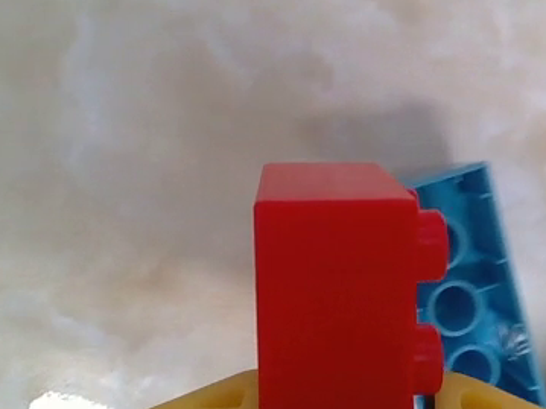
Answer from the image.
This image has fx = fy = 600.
Can you tell how far pixel <107, 219> is from the camera?
156 mm or so.
Are the camera and pixel <516, 158> separated by more than 80 mm? True or false?
true
Along the viewing direction, how far away is pixel <111, 376>?
About 158 mm from the camera.
What's the camera depth reading for pixel <5, 73>?
Around 153 mm.
Quick one: depth of pixel <0, 228>?
155 mm, roughly.
What distance is there between pixel <0, 228> and pixel <107, 219>?
About 25 mm, straight-line.
i need the depth for pixel <356, 116>
About 155 mm.
Pixel <388, 44> is how far from the camera?
Estimated at 154 mm.
